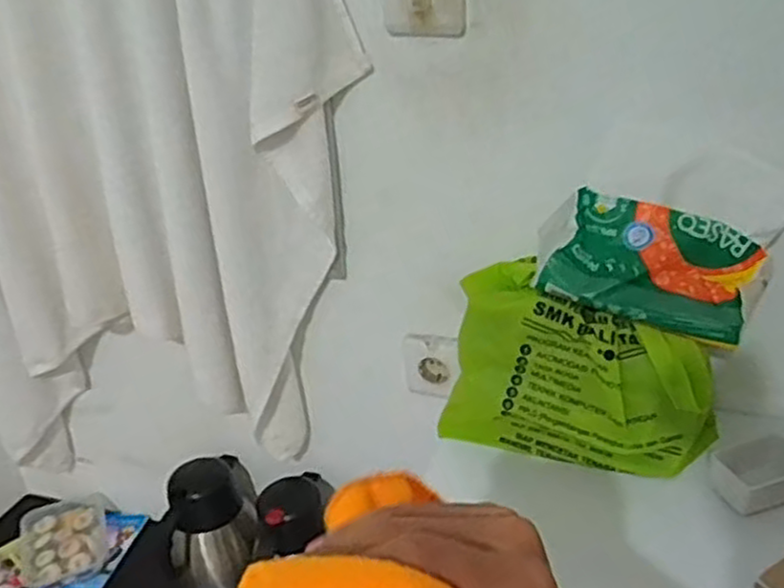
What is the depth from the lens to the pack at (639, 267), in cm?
67.2
